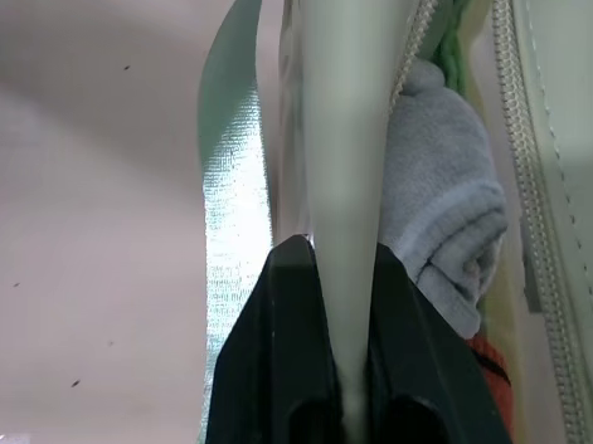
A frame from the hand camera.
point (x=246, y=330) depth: 2.6 in
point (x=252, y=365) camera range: 2.4 in
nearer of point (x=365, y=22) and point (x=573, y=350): point (x=365, y=22)
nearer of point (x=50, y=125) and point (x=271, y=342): point (x=271, y=342)
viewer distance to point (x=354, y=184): 2.7 in
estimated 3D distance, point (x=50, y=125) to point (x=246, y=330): 8.5 in
